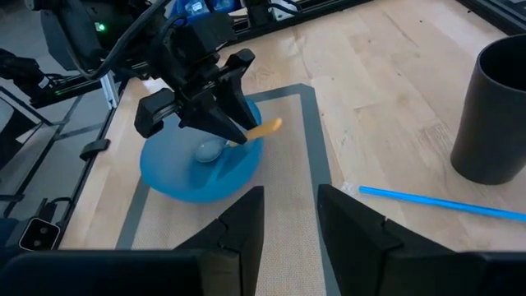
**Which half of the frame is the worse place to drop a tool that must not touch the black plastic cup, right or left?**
right

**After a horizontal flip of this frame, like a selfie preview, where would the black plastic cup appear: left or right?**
left

